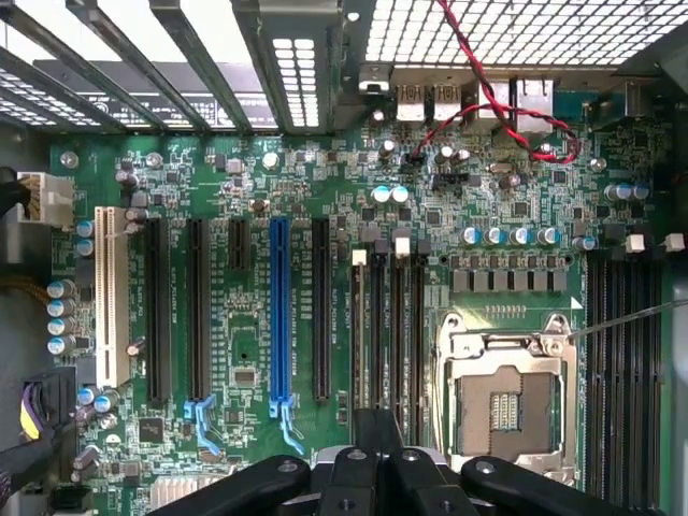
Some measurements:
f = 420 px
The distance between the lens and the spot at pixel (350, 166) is 8.6 inches.
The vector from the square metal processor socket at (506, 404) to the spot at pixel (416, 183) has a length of 5.0 inches.
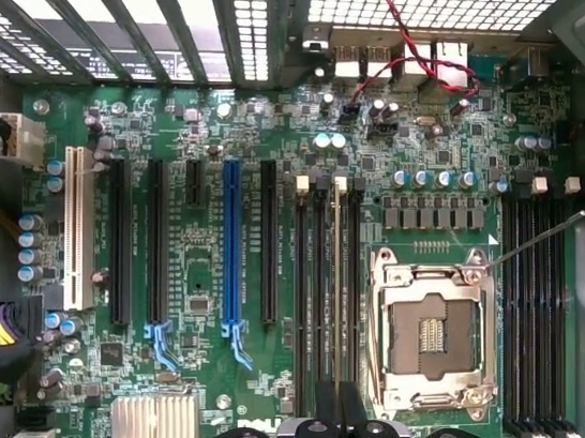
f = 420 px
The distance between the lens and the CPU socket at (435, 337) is 9.6 inches.
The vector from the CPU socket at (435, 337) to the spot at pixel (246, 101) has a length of 7.0 inches.
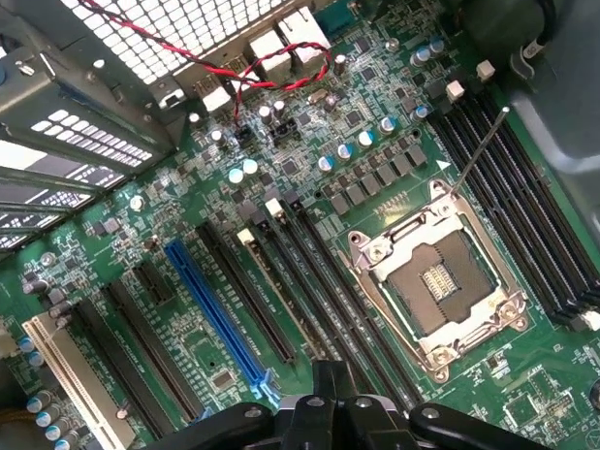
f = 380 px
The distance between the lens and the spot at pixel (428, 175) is 8.7 inches.
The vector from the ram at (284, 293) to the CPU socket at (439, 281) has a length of 3.5 inches.
